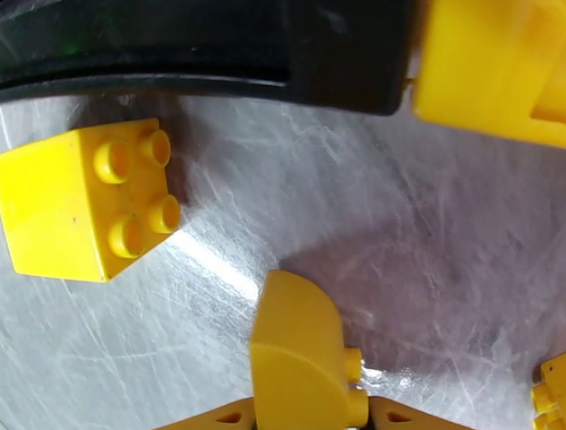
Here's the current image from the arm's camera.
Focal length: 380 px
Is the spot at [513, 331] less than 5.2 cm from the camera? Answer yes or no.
no

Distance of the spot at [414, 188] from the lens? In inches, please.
roughly 3.2 in

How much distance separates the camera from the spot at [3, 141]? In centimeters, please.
roughly 11.1 cm

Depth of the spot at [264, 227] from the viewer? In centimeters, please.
roughly 9.4 cm

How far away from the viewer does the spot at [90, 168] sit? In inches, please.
roughly 2.6 in

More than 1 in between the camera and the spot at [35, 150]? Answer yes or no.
yes

